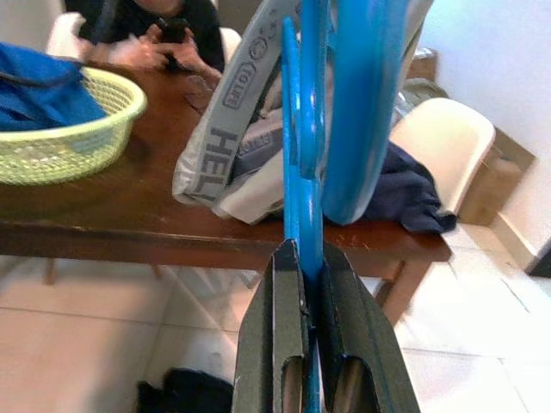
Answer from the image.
Can you measure the point at <192, 370> to the point at <398, 134>? In cm, please. Digits only.
80.7
depth from camera for the point at <398, 134>
In cm, please. Digits only.
88.7
Give me the range from the camera to the point at <343, 95>. In cm, please. Digits only.
6.0
Check if the point at <23, 105> is closer to camera than the point at <192, 370>. Yes or no?
Yes
